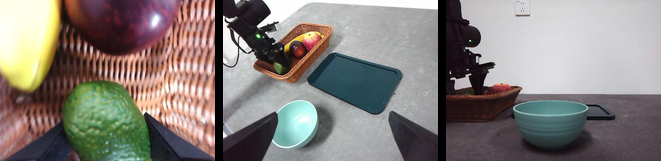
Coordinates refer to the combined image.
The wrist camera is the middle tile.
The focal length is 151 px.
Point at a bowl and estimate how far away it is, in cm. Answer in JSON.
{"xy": [295, 124], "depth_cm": 41.0}
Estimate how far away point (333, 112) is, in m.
0.414
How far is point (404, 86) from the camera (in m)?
0.412
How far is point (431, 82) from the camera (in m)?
0.401
